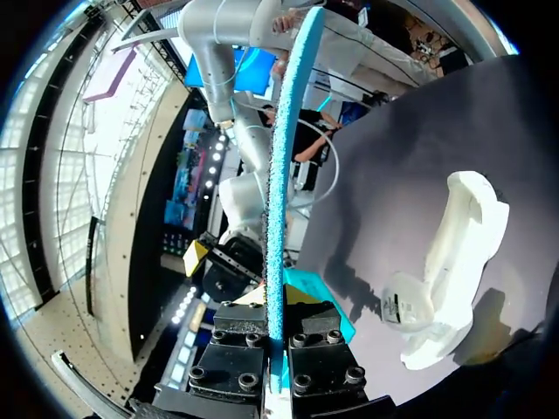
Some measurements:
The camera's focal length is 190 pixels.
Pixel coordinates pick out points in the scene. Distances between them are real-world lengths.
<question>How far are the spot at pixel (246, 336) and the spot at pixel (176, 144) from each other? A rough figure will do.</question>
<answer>My estimate is 6777 mm.</answer>
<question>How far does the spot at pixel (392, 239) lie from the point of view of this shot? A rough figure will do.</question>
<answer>Estimated at 356 mm.</answer>
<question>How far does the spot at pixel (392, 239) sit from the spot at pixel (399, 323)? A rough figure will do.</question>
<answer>Somewhere around 271 mm.</answer>
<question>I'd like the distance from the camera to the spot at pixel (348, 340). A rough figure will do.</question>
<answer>It's about 372 mm away.</answer>
